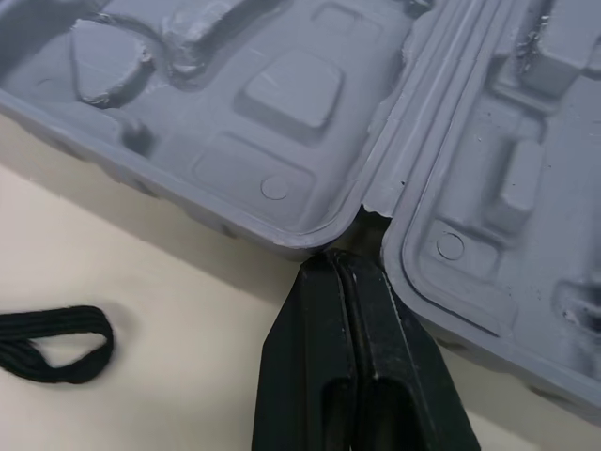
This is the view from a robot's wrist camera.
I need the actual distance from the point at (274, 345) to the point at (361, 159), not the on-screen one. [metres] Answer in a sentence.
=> As the crow flies, the point at (274, 345) to the point at (361, 159) is 0.056 metres.
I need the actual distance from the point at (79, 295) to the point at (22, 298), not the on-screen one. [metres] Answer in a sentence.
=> As the crow flies, the point at (79, 295) to the point at (22, 298) is 0.015 metres.
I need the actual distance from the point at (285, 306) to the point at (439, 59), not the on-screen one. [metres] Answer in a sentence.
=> As the crow flies, the point at (285, 306) to the point at (439, 59) is 0.084 metres.
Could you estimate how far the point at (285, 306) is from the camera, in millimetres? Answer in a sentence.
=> Looking through the camera, the point at (285, 306) is about 72 millimetres away.
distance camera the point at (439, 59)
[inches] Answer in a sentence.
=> The distance between the lens and the point at (439, 59) is 4.2 inches.
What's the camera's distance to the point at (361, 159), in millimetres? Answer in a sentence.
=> Measured from the camera, the point at (361, 159) is 98 millimetres away.
